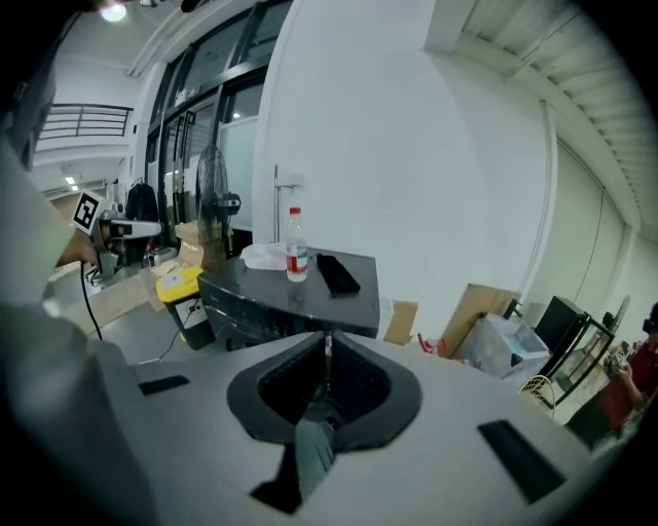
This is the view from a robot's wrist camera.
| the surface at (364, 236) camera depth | 1.00 m |
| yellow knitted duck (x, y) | yellow knitted duck not found |
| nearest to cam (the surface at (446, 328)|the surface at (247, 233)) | the surface at (446, 328) |
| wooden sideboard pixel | no wooden sideboard in this image |
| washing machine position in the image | not in view |
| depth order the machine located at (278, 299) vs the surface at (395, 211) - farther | the surface at (395, 211) |
